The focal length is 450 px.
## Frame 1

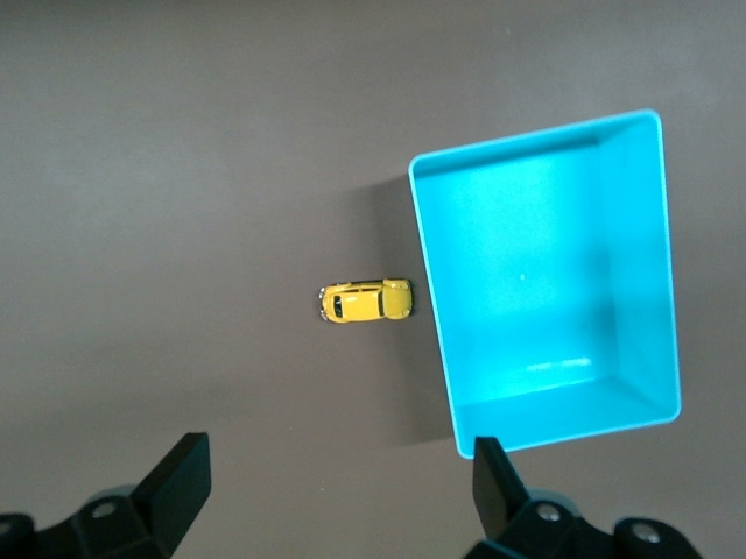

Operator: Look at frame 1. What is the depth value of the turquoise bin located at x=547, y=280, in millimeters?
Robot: 557
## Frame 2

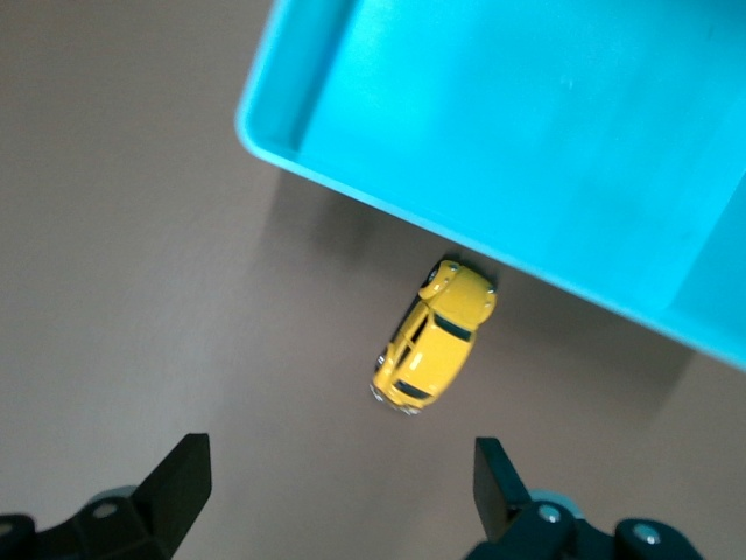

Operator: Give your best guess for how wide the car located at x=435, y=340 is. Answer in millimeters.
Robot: 50
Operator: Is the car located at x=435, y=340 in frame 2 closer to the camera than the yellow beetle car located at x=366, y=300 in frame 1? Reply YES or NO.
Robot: YES
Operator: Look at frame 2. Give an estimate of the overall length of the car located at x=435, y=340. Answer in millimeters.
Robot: 112
